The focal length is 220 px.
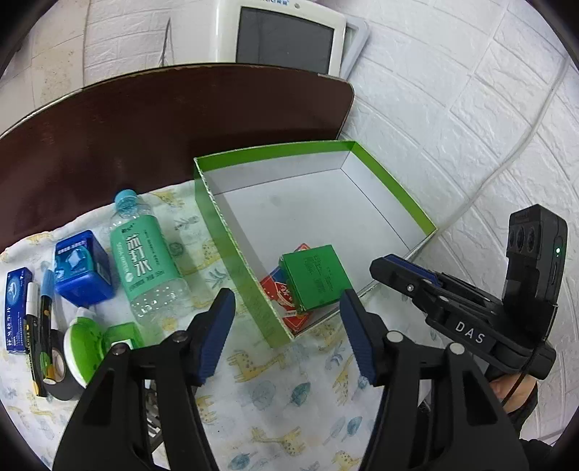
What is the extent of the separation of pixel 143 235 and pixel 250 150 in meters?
0.158

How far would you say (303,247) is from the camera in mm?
257

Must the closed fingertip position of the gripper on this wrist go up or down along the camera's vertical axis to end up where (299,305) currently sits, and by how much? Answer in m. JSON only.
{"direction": "down", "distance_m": 0.028}

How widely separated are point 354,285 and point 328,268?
0.221 feet

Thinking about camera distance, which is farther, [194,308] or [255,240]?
[255,240]

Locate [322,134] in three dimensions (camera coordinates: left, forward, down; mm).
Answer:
(-52, 329, -165)

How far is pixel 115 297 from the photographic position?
17.0 centimetres

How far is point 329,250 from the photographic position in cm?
23.3

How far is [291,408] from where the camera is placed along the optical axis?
16.4cm

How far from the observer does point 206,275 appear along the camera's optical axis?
0.723ft

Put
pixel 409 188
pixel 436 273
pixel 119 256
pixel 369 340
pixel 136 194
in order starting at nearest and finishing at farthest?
pixel 369 340 < pixel 119 256 < pixel 436 273 < pixel 136 194 < pixel 409 188

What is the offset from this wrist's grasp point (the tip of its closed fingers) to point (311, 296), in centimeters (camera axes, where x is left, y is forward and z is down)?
(-2.0, 6.7, 1.9)

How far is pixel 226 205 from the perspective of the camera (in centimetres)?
27.7

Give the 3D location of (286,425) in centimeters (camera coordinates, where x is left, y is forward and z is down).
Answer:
(0.3, 15.2, 17.6)

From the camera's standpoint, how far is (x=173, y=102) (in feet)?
0.548

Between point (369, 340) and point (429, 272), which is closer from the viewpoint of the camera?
point (369, 340)

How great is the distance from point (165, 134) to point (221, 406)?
10.75 inches

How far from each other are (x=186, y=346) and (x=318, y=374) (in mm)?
171

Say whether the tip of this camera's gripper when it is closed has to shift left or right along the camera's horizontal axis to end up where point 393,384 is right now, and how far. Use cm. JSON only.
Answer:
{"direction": "right", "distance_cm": 3.1}

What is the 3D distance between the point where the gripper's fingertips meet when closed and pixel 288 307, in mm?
84

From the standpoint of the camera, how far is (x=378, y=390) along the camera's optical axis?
0.628ft

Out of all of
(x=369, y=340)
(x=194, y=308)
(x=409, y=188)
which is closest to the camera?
(x=369, y=340)

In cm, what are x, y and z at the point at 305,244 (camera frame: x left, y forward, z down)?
(-1.8, 25.8, 0.8)

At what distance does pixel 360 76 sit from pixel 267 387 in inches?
17.75

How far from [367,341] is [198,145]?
0.827 ft

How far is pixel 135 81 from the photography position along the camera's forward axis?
124mm

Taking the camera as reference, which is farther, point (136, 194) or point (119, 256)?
point (136, 194)
